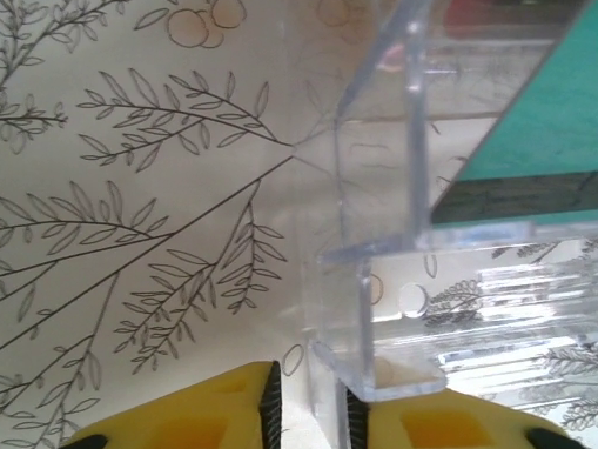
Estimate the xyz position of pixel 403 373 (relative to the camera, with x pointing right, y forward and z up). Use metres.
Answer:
(0.019, 0.083, -0.027)

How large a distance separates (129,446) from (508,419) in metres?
0.053

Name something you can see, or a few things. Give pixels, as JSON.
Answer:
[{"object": "clear plastic rack", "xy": [400, 321]}, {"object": "thin teal plastic credit card", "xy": [564, 86]}]

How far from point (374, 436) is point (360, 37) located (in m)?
0.091

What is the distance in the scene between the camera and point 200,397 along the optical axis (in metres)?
0.075

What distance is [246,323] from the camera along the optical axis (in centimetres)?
11.5

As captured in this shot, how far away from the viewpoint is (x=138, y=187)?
10.9cm

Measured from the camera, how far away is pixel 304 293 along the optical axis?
0.381 feet

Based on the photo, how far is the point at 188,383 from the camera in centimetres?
11.4

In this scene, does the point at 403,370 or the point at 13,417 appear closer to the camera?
the point at 403,370

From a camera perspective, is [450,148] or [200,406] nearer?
[200,406]

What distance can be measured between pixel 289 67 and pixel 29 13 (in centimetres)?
6.0

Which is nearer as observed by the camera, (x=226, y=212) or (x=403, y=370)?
(x=403, y=370)

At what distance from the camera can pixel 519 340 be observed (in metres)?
0.126

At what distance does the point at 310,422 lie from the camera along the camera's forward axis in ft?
0.390

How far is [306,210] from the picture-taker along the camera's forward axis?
0.374 ft

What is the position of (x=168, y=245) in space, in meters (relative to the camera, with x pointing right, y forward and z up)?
(-0.031, 0.111, -0.005)

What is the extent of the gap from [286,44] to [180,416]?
0.279 ft
